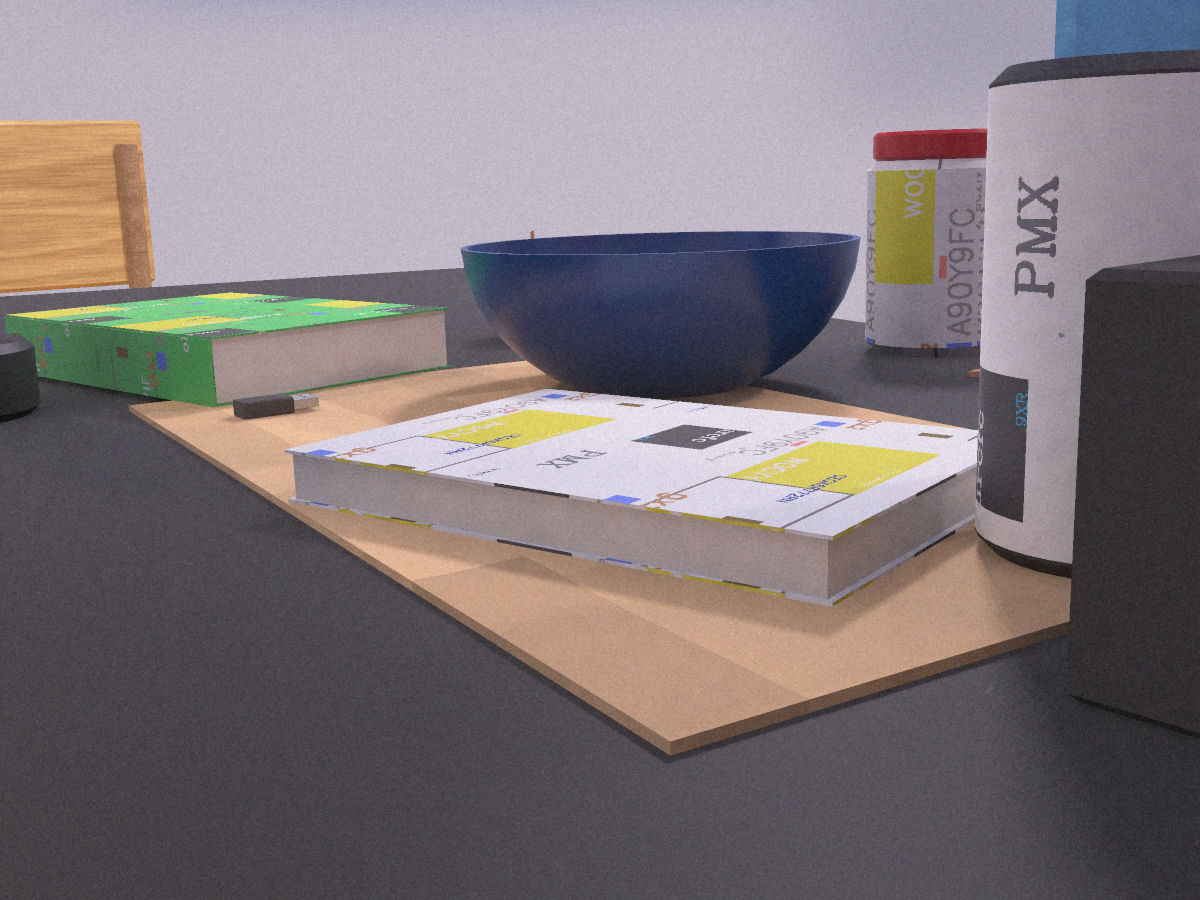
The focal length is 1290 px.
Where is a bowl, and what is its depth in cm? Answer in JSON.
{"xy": [661, 305], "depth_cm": 52.4}
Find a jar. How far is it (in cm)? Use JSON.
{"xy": [926, 242], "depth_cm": 67.7}
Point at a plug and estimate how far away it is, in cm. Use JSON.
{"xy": [272, 405], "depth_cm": 56.3}
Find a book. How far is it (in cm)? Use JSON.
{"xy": [233, 345], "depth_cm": 59.8}
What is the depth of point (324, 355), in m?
0.636
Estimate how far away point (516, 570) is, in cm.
33.3
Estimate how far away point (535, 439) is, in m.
0.412
